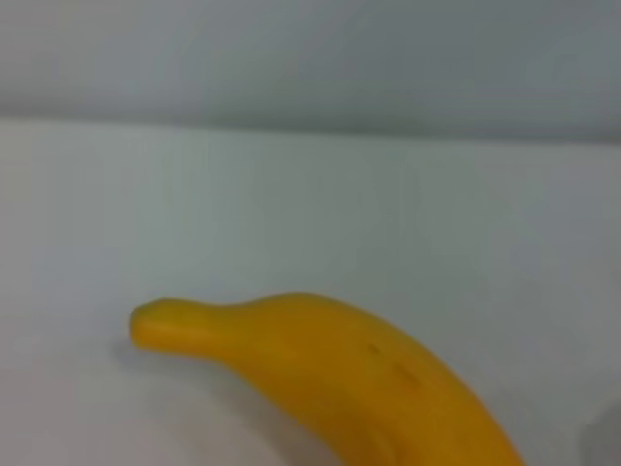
distant one of the spot at pixel [379, 95], the spot at pixel [106, 61]:
The spot at pixel [379, 95].
lens-to-grey wall at [298, 2] distance:
358mm.
distance from camera to the spot at pixel [18, 287]:
267mm.
